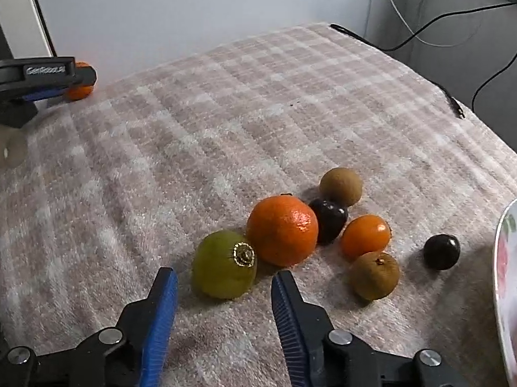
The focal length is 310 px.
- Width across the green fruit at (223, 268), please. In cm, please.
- 3.0 cm
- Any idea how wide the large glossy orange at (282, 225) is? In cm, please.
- 3.5 cm
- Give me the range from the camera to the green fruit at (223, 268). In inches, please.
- 5.6 in
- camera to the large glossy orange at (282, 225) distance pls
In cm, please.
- 14.5 cm
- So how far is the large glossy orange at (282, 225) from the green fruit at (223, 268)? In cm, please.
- 3.4 cm
